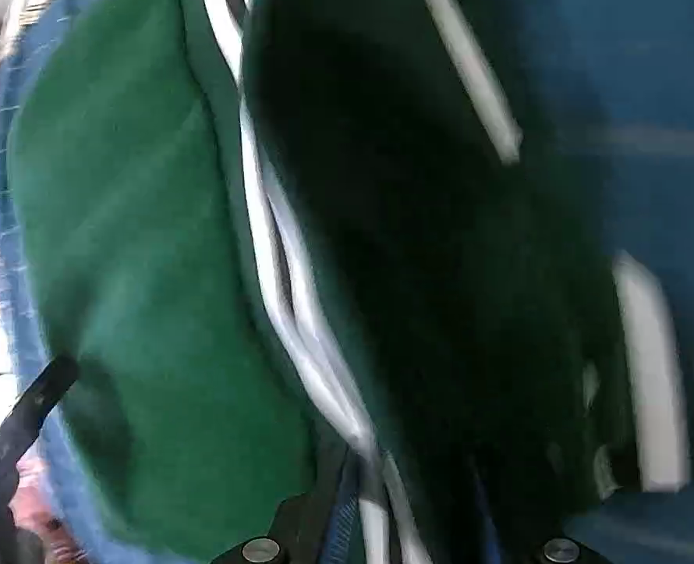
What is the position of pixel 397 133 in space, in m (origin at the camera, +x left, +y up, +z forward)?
(-0.010, 0.030, 0.095)

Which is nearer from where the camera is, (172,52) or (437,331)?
(437,331)

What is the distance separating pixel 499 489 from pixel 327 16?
10.2cm

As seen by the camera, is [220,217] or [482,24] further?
[220,217]

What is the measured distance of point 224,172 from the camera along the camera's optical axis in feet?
0.433

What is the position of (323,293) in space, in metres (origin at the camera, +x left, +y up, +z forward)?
(0.004, -0.002, 0.092)

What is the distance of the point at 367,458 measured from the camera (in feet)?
0.339

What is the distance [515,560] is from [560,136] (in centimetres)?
7.9

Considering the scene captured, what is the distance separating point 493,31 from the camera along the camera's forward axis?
0.091m

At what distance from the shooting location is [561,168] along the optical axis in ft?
0.285

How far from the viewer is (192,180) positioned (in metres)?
0.134

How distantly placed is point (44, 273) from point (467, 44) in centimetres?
18.2

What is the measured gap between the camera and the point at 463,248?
0.308 ft

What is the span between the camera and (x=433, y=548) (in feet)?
0.301

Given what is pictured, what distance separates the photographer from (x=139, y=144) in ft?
0.472

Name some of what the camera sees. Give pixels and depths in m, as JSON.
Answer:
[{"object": "garment", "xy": [117, 243], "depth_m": 0.153}]

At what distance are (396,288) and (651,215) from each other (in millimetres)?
52
